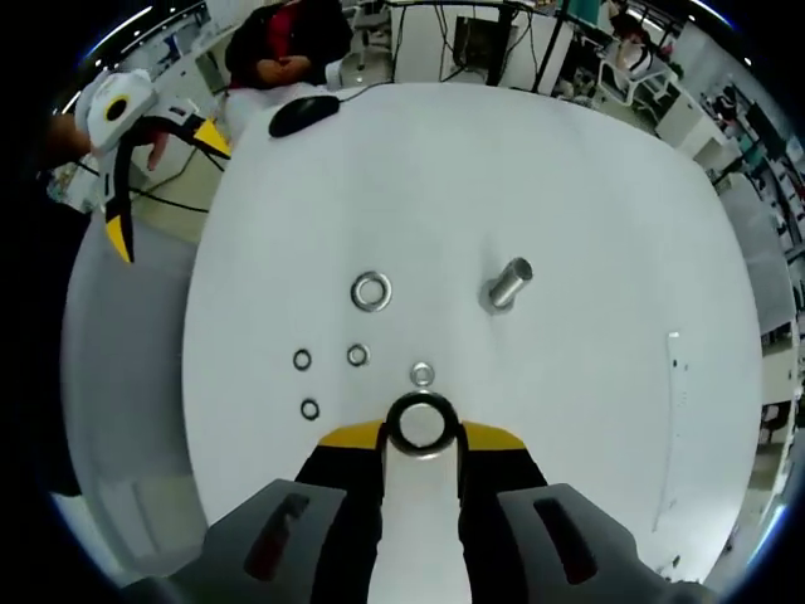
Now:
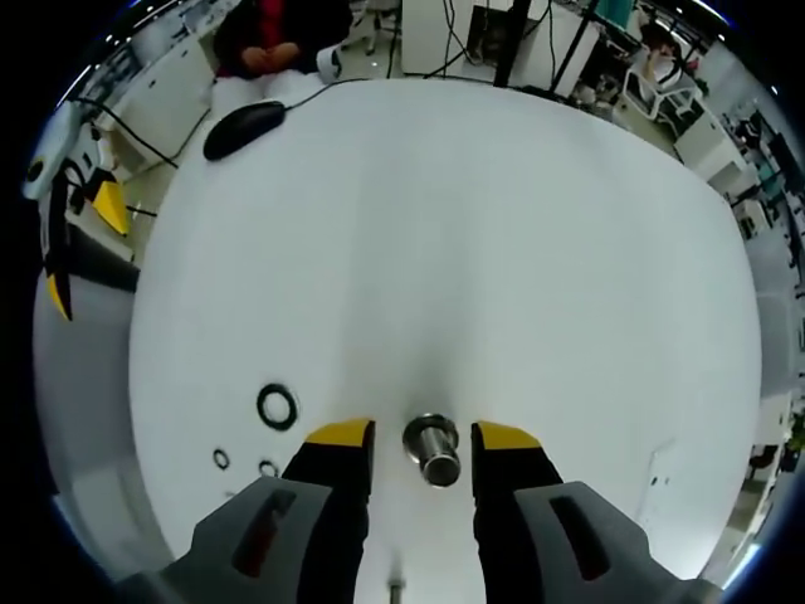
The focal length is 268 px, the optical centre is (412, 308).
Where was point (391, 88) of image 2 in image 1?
[416, 89]
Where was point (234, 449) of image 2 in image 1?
[319, 347]
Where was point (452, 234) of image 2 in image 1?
[481, 177]
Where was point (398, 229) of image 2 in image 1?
[445, 174]
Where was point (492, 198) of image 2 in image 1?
[503, 156]
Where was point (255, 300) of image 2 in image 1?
[342, 222]
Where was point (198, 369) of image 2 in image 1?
[282, 284]
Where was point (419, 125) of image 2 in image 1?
[444, 114]
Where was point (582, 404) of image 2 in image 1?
[594, 284]
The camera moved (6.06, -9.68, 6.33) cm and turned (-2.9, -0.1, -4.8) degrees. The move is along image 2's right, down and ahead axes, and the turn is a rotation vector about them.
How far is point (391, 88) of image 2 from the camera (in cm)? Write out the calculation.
In image 1: (416, 89)
Lens distortion: too large to triangulate
Estimated depth ≈ 23.6 cm
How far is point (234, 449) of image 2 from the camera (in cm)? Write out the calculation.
In image 1: (319, 347)
Lens distortion: too large to triangulate
Estimated depth ≈ 15.6 cm
